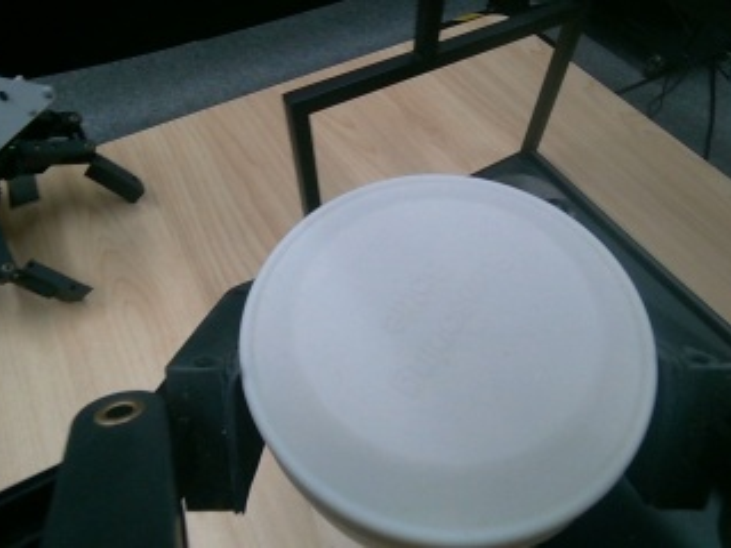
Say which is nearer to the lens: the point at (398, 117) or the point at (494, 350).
point at (494, 350)
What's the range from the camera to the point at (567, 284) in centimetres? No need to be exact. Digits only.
8
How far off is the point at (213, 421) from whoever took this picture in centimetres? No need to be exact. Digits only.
7
